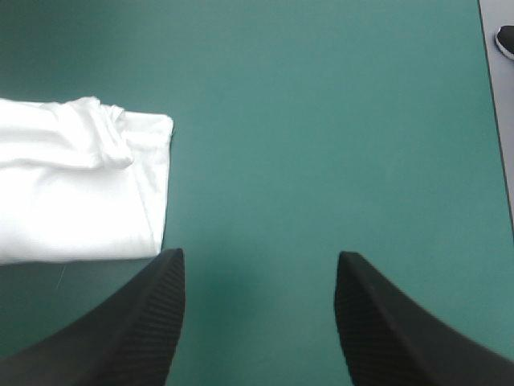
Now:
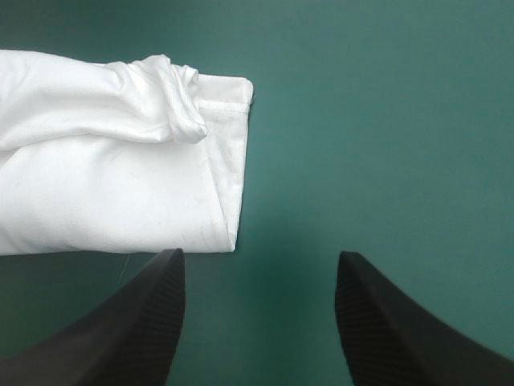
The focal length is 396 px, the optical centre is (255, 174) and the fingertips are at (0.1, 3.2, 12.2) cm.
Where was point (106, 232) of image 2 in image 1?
[45, 245]
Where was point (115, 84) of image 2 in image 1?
[51, 121]
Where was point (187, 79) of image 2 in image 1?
[115, 116]
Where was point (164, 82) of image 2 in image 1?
[94, 119]
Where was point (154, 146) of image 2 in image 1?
[87, 172]
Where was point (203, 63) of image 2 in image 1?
[128, 103]
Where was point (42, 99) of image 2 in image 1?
out of view
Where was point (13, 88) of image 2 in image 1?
out of view
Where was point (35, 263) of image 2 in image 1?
out of view
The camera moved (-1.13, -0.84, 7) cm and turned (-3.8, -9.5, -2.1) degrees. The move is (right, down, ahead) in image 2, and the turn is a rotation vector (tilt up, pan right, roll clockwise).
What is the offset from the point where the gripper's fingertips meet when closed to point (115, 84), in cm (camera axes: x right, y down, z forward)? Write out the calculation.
Same point in image 1: (51, 121)
Lens distortion: small, but the shift is too small to rely on once the turn is undone
Depth by eye ≈ 27.6 cm
Right of the camera = (x - centre x) × depth / focal length = (115 - 255) × 27.6 / 396 = -9.8 cm
Down from the camera = (y - centre y) × depth / focal length = (84 - 174) × 27.6 / 396 = -6.3 cm
From the fingertips = (right, down, depth) - fingertips = (-9.8, -6.3, 27.6) - (0.1, 3.2, 12.2) = (-9.9, -9.5, 15.4) cm
Would closing now pinch that exact spot? no
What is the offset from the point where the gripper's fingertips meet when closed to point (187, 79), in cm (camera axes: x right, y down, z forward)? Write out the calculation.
Same point in image 1: (115, 116)
Lens distortion: small
Corrected for the turn = (115, 116) rotated by (3.8, 9.5, 2.1) degrees = (187, 88)
Shift in y = 88 - 79 = 9 px, too small to triangulate
Depth by eye ≈ 27.0 cm
Right of the camera = (x - centre x) × depth / focal length = (187 - 255) × 27.0 / 396 = -4.6 cm
Down from the camera = (y - centre y) × depth / focal length = (79 - 174) × 27.0 / 396 = -6.5 cm
From the fingertips = (right, down, depth) - fingertips = (-4.6, -6.5, 27.0) - (0.1, 3.2, 12.2) = (-4.7, -9.7, 14.8) cm
Would closing now pinch that exact spot? no
